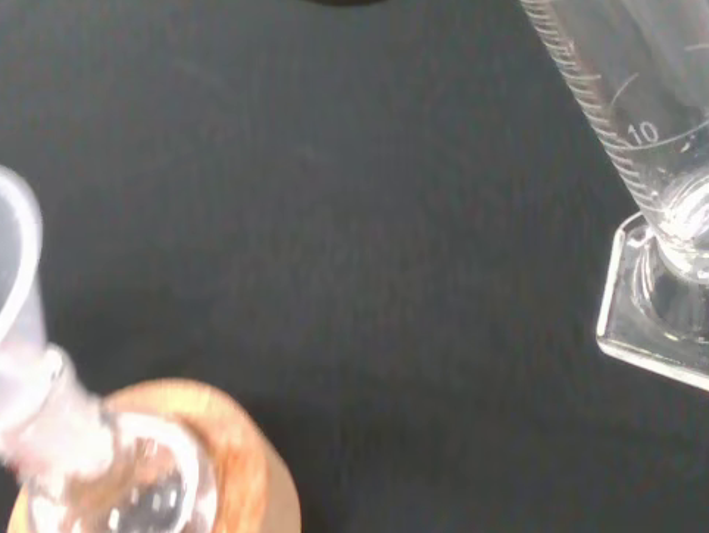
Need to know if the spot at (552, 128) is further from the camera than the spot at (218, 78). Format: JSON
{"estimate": false}

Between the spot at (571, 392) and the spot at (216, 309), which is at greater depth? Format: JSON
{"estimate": "spot at (216, 309)"}

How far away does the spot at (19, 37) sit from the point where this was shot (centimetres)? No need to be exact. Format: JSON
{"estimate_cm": 49}

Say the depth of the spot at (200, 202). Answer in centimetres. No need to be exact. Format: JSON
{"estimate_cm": 36}

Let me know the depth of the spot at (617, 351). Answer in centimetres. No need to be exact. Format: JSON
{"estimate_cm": 27}

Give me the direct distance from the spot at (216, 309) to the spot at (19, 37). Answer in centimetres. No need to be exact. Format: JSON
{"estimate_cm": 25}

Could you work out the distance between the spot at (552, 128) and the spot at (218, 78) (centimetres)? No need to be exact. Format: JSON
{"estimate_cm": 16}

